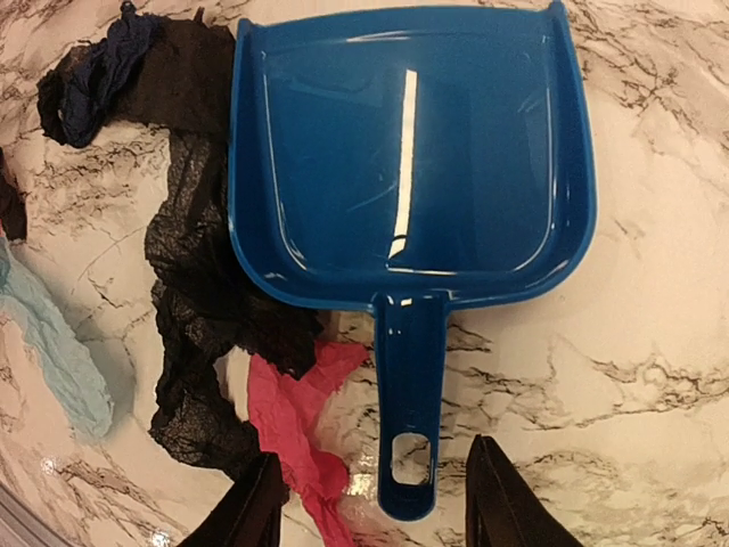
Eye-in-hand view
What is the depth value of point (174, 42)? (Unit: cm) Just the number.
13.3
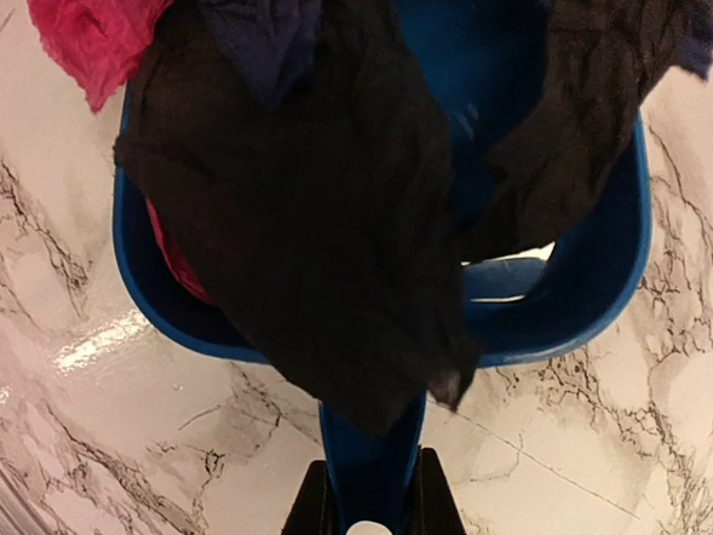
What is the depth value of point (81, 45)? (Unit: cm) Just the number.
6.2
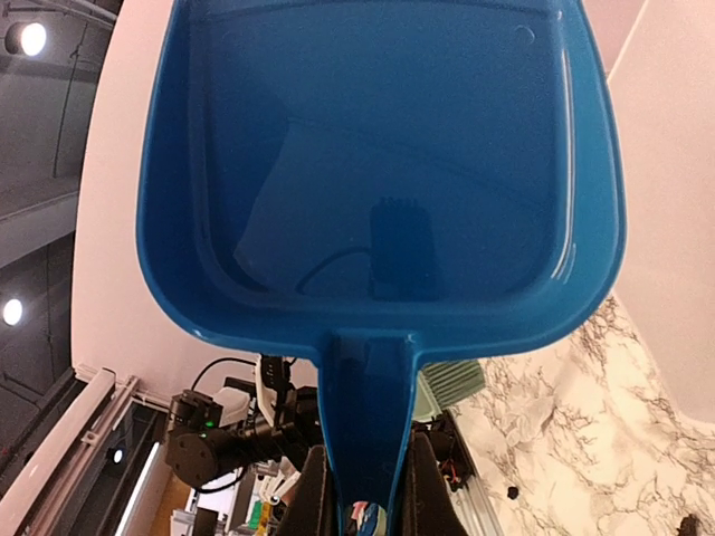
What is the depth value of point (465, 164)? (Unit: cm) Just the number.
10.2
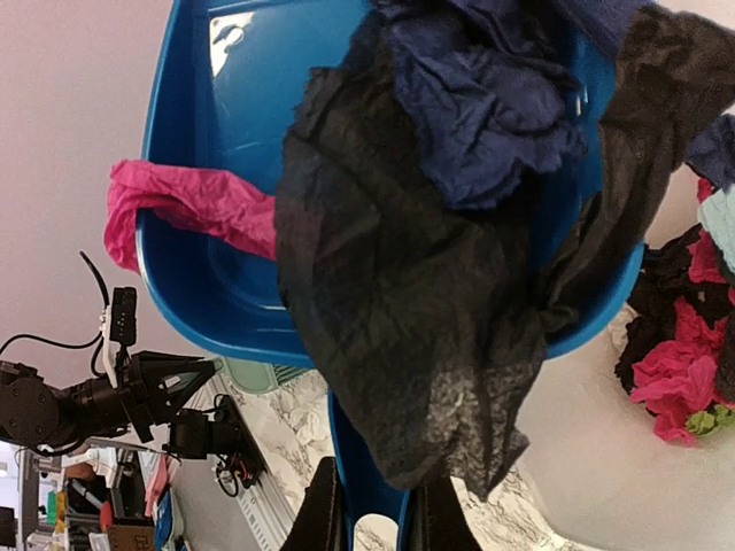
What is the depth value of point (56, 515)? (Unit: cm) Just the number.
216.5
